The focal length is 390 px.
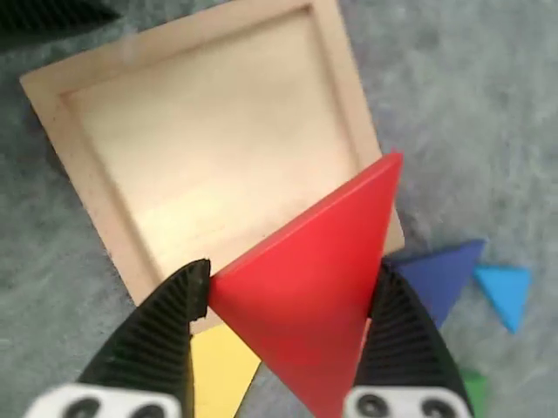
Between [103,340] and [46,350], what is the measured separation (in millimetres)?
23

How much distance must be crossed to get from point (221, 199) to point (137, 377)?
0.101 metres

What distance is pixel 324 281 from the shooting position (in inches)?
4.60

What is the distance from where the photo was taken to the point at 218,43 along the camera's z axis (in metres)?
0.158

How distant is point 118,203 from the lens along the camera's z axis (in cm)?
16.2

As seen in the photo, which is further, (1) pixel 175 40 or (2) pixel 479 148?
(2) pixel 479 148

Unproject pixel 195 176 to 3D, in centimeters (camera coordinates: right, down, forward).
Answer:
(-3.9, -1.4, 16.9)

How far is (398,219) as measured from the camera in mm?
184

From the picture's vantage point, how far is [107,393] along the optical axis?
0.072 metres

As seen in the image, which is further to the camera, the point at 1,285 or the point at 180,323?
the point at 1,285

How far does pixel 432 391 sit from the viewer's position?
0.075 meters

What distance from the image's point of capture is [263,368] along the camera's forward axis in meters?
0.195

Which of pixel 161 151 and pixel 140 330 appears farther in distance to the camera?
pixel 161 151

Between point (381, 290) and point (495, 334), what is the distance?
5.77 inches

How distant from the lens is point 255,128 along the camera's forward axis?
0.556 feet

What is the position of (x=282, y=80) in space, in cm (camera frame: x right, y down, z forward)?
(-0.2, -5.5, 16.8)

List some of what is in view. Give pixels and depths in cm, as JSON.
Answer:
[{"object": "square wooden tray", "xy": [96, 192], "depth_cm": 15.7}, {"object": "big red triangle", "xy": [313, 306], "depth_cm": 12.1}]

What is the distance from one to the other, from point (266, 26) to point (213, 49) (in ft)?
0.077
